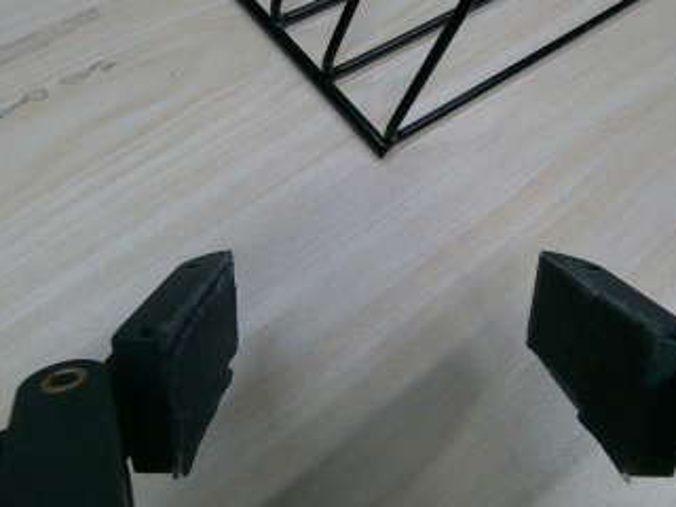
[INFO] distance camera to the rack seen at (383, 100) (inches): 6.1
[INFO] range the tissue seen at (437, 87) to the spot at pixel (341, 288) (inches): Not in this picture
